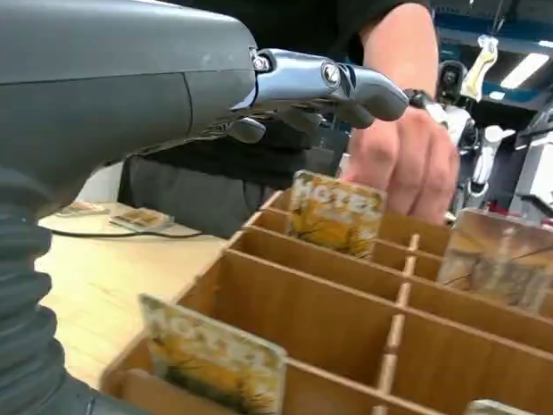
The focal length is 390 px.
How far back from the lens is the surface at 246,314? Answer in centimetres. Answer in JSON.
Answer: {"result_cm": 20.9}
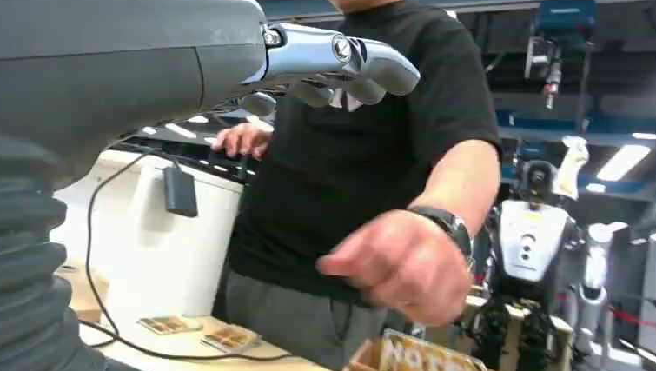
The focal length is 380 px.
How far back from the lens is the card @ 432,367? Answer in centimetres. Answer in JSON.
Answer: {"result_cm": 19.0}
